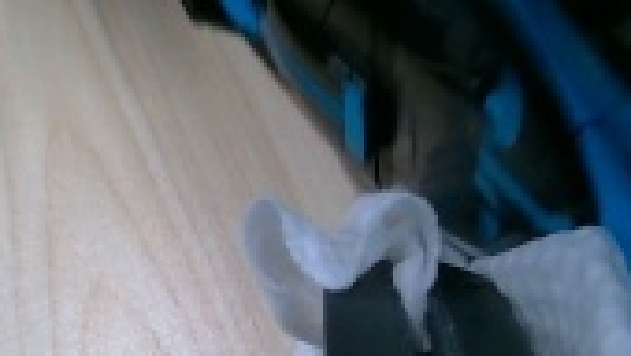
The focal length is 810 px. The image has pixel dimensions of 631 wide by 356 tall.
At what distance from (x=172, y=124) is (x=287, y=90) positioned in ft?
0.075

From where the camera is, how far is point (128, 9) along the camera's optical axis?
0.178m

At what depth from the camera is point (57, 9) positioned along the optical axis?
181 millimetres

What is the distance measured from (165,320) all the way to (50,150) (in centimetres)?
4.7

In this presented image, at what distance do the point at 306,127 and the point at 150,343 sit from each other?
49 millimetres

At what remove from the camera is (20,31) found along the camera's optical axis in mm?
179

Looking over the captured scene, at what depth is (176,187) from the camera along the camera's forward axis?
0.147 m

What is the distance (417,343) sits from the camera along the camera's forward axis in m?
0.093

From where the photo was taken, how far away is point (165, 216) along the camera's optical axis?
143 mm

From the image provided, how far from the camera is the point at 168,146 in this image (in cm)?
15.3

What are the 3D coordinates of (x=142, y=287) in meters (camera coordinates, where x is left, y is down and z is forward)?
(0.029, 0.019, 0.135)

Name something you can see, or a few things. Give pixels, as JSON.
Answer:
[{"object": "white wipe", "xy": [354, 246]}]

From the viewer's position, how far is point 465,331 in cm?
8.2

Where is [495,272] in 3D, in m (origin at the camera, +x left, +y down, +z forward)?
(-0.022, 0.012, 0.098)

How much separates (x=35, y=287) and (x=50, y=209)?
0.65 inches
